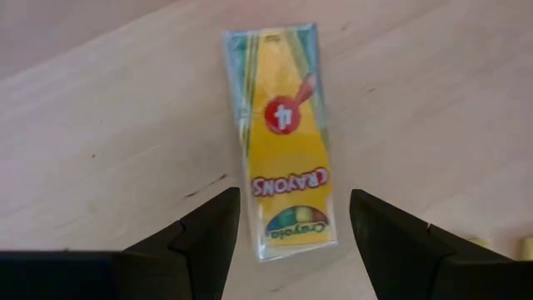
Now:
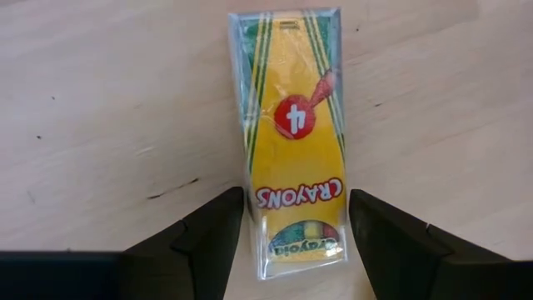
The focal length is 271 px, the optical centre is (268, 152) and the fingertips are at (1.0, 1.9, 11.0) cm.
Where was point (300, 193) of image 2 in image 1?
[290, 182]
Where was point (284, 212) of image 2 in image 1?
[277, 199]
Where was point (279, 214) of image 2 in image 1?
[273, 201]
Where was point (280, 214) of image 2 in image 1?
[273, 201]
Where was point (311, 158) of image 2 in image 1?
[301, 150]
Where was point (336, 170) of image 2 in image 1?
[321, 160]
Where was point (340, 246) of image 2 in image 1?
[330, 229]
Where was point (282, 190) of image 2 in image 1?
[275, 179]
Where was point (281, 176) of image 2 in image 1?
[273, 167]
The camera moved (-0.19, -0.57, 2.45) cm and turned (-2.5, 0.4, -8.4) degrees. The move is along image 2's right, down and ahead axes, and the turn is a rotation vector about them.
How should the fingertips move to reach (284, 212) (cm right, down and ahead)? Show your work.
In image 1: (277, 199)
Lens distortion: small
With the camera's turn undone = (277, 199) rotated by (2.5, -0.4, 8.4) degrees = (269, 188)
Shift in y = 188 - 212 = -24 px
Pixels from centre = 188 - 152 = 36 px
Depth = (focal length · move down - pixels from centre · move ahead) / shift = (271 · (-0.57) - 36 · 2.45) / (-24) = (-154.47 - 88.2) / (-24) = -242.67 / (-24) = 10.1 cm
Right of the camera = (x - centre x) · depth / focal length = (284 - 268) · 10.1 / 271 = 0.6 cm
Down from the camera = (y - centre y) · depth / focal length = (212 - 152) · 10.1 / 271 = 2.2 cm
Offset = (right, down, depth) - fingertips = (0.6, 2.2, 10.1) - (1.0, 1.9, 11.0) = (-0.4, 0.3, -0.9) cm
Between the fingers? yes
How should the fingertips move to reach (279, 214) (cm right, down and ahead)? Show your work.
In image 1: (273, 201)
Lens distortion: small
With the camera's turn undone = (273, 201) rotated by (2.5, -0.4, 8.4) degrees = (265, 189)
Shift in y = 189 - 214 = -25 px
Pixels from centre = 189 - 152 = 37 px
Depth = (focal length · move down - pixels from centre · move ahead) / shift = (271 · (-0.57) - 37 · 2.45) / (-25) = (-154.47 - 90.65) / (-25) = -245.12 / (-25) = 9.8 cm
Right of the camera = (x - centre x) · depth / focal length = (279 - 268) · 9.8 / 271 = 0.4 cm
Down from the camera = (y - centre y) · depth / focal length = (214 - 152) · 9.8 / 271 = 2.2 cm
Offset = (right, down, depth) - fingertips = (0.4, 2.2, 9.8) - (1.0, 1.9, 11.0) = (-0.6, 0.3, -1.2) cm
Between the fingers? yes
